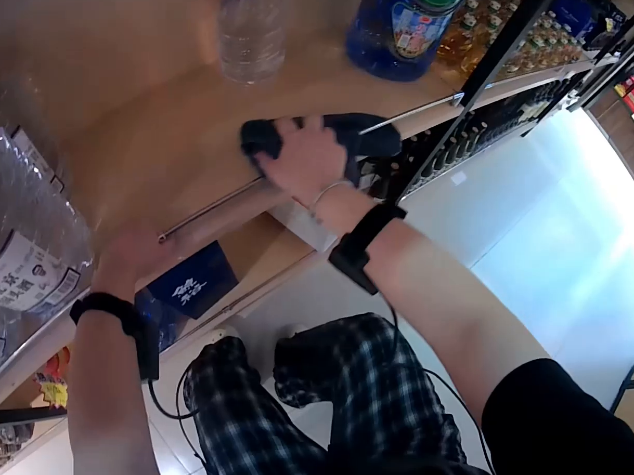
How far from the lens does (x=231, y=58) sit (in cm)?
49.6

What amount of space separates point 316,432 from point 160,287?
2.051ft

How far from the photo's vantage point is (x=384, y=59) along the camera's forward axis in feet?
1.74

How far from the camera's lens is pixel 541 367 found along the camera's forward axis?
0.19 metres

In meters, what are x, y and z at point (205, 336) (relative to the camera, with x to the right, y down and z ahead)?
(-0.340, 0.287, 0.881)

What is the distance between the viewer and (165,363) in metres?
0.79

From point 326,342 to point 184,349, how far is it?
0.46 m

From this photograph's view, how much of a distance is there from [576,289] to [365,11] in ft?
5.34

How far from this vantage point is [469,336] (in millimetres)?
244

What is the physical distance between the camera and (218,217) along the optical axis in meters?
0.41

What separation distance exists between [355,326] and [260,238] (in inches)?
22.30

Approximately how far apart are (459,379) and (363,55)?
0.56 meters

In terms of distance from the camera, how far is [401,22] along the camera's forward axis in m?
0.43

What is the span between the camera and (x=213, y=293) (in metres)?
0.80

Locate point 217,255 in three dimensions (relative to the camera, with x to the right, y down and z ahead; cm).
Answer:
(-22.2, 3.9, 68.8)

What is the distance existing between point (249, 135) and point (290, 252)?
1.918 ft

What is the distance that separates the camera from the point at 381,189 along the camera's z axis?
1.00m

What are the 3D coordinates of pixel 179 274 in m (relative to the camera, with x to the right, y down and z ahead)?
(-0.282, 0.071, 0.607)
